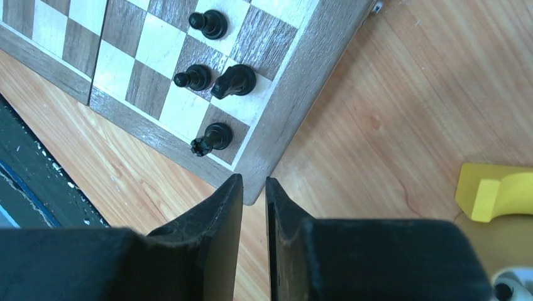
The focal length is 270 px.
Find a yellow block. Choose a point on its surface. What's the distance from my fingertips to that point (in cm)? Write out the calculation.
Where the fingertips would meet: at (253, 181), depth ≈ 14.9 cm
Yellow block: at (494, 186), depth ≈ 13.5 cm
Ahead = object depth - fingertip depth = 13.5 - 14.9 = -1.4 cm
Right of the fingertips ≈ 12.3 cm
Down from the fingertips ≈ 0.1 cm
Total distance = √(ahead² + right² + down²) = √((-1.4)² + 12.3² + 0.1²) = 12.4 cm
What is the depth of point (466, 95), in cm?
14.7
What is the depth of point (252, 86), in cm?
15.4
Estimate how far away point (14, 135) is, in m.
0.28
